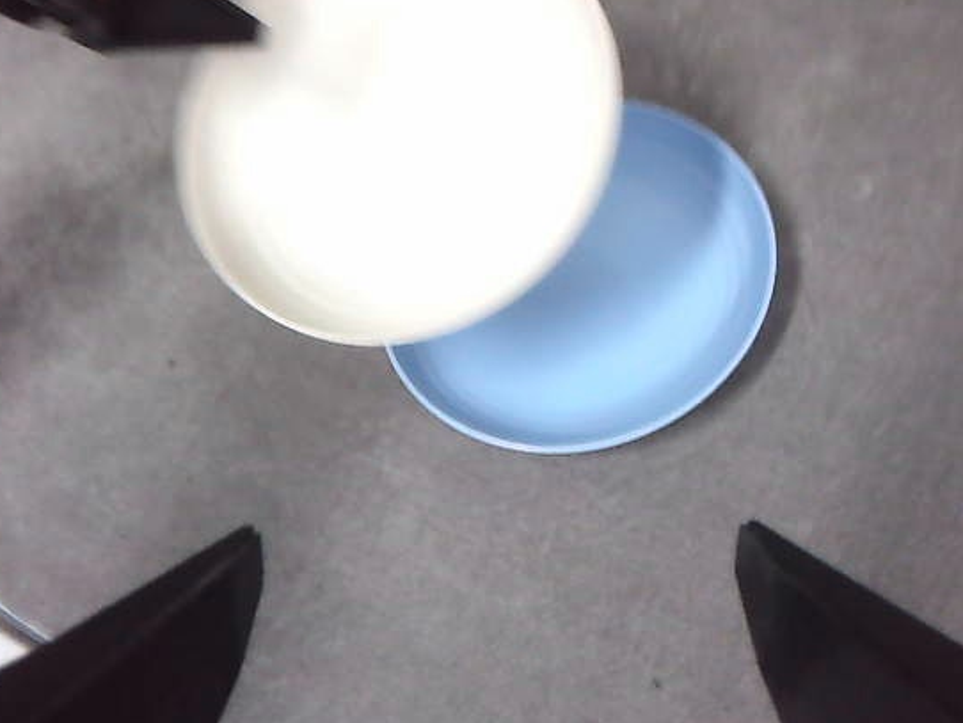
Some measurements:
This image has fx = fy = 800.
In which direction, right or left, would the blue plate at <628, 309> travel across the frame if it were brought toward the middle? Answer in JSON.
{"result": "left"}
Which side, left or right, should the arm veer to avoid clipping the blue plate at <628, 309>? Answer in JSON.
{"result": "left"}
